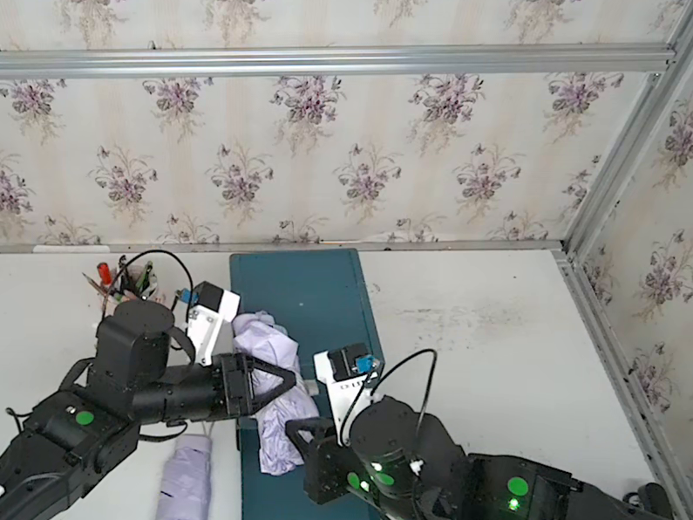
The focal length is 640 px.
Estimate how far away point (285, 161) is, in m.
1.135
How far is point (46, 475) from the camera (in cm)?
50.6
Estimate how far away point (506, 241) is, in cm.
128.4
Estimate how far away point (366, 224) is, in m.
1.249
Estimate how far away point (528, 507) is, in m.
0.481
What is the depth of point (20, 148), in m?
1.100
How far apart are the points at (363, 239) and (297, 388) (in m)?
0.644
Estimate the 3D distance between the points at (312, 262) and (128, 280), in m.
0.314
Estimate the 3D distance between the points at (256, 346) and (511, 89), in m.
0.671
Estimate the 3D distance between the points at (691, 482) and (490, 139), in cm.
63.4
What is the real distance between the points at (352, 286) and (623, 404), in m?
0.527
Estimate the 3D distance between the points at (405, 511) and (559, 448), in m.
0.553
